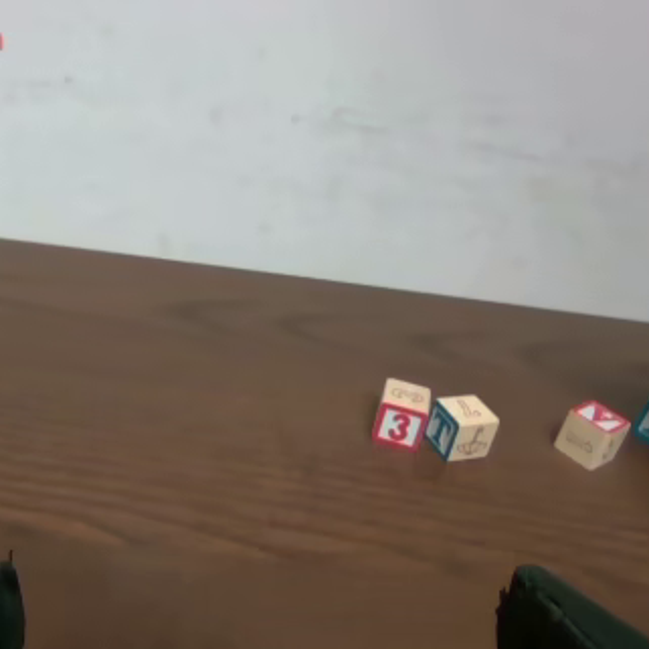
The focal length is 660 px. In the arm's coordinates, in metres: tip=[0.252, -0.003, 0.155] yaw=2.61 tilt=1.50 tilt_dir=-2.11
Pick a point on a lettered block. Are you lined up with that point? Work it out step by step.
Lettered block: at (405, 401)
Spot straight below the gripper: below the picture
Error right in the picture ~ 0.108 m
Error up in the picture ~ 0.274 m
Picture right, in the arm's axes = (cos(yaw), sin(yaw)) = (cos(2.61), sin(2.61)) = (-0.862, 0.507)
Picture up, in the arm's axes = (-sin(yaw), cos(yaw)) = (-0.507, -0.862)
Move = error right * picture right + error up * picture up = 0.108 * (-0.862, 0.507) + 0.274 * (-0.507, -0.862) = (-0.232, -0.181) m
New position = tip + move = (0.252, -0.003) + (-0.232, -0.181) = (0.020, -0.184) m
Length of the move = sqrt((-0.232)**2 + (-0.181)**2) = 0.294 m
Lined up (within 0.02 m)? 0.294 >= 0.02, so no
